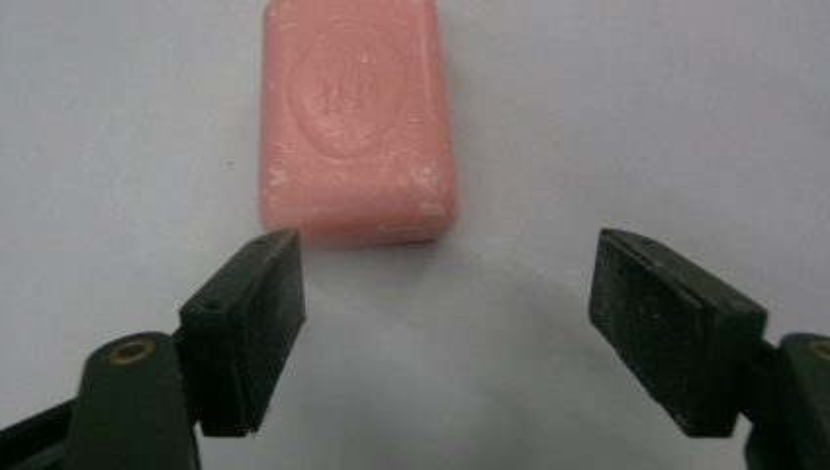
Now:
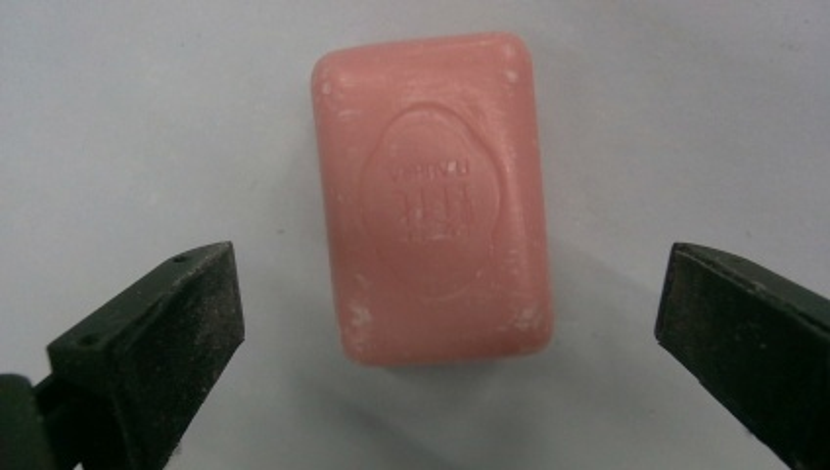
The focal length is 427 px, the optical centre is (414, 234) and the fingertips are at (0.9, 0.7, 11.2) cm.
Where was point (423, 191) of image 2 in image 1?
[340, 77]
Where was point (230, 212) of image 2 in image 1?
[189, 147]
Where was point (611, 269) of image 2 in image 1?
[524, 188]
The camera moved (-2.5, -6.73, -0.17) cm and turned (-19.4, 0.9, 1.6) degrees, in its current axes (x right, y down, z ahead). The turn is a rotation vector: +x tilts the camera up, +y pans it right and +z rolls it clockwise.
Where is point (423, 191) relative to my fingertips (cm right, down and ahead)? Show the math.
In image 1: (340, 77)
Lens distortion: small
Without the rotation = (340, 77) rotated by (19.4, -0.9, -1.6) degrees = (308, -117)
Disparity in y = -117 − 191 = -308 px
Pixels from centre = -117 − 234 = -351 px
Depth = (focal length × move down − pixels from centre × move ahead) ÷ disparity = (427 × (-6.73) − (-351) × (-0.17)) ÷ (-308) = (-2873.71 − 59.67) ÷ (-308) = -2933.38 ÷ (-308) = 9.5 cm
Right of the camera = (x − centre x) × depth ÷ focal length = (423 − 414) × 9.5 ÷ 427 = 0.2 cm
Down from the camera = (y − centre y) × depth ÷ focal length = (191 − 234) × 9.5 ÷ 427 = -1.0 cm
From the fingertips = (right, down, depth) − fingertips = (0.2, -1.0, 9.5) − (0.9, 0.7, 11.2) = (-0.7, -1.7, -1.7) cm
Is that point where the fingertips would close? no
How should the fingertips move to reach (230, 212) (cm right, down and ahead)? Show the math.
In image 1: (189, 147)
Lens distortion: small
Without the rotation = (189, 147) rotated by (19.4, -0.9, -1.6) degrees = (143, -15)
Disparity in y = -15 − 212 = -227 px
Pixels from centre = -15 − 234 = -249 px
Depth = (focal length × move down − pixels from centre × move ahead) ÷ disparity = (427 × (-6.73) − (-249) × (-0.17)) ÷ (-227) = (-2873.71 − 42.33) ÷ (-227) = -2916.04 ÷ (-227) = 12.8 cm
Right of the camera = (x − centre x) × depth ÷ focal length = (230 − 414) × 12.8 ÷ 427 = -5.5 cm
Down from the camera = (y − centre y) × depth ÷ focal length = (212 − 234) × 12.8 ÷ 427 = -0.7 cm
From the fingertips = (right, down, depth) − fingertips = (-5.5, -0.7, 12.8) − (0.9, 0.7, 11.2) = (-6.4, -1.4, 1.6) cm
Is that point where the fingertips would close? no
